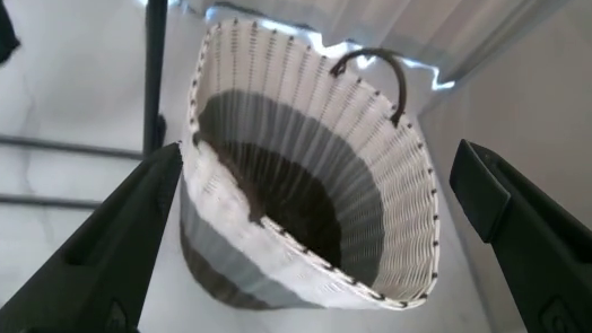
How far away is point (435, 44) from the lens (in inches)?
58.86

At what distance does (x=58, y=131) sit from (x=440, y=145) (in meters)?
1.178

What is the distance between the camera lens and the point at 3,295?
0.667 meters

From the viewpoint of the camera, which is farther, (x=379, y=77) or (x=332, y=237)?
(x=379, y=77)

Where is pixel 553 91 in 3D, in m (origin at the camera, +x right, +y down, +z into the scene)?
(0.703, -0.204, 0.995)

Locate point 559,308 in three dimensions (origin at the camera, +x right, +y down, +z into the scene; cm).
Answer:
(8.3, 4.5, 11.5)

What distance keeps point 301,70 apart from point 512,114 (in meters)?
0.751

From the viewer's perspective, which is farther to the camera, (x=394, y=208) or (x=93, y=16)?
(x=93, y=16)

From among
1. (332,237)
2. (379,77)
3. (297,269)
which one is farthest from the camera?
(379,77)

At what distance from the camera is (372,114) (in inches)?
26.09

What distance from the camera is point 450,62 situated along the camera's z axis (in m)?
1.547

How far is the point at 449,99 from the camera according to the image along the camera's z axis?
51.68 inches

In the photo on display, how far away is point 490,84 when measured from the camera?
3.849 ft

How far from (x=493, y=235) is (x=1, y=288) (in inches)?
33.06

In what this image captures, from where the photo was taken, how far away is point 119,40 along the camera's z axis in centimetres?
107.7

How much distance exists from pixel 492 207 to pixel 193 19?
1.284 metres

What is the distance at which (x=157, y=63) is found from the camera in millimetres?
561

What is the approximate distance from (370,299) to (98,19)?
1.119 metres

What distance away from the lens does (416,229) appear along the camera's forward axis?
58.1 cm

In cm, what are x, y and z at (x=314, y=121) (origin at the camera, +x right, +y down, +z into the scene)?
(3.9, -9.4, 75.9)

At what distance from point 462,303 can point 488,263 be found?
5.64 inches

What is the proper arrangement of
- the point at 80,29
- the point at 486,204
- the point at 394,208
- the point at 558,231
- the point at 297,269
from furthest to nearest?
the point at 80,29 → the point at 394,208 → the point at 297,269 → the point at 486,204 → the point at 558,231
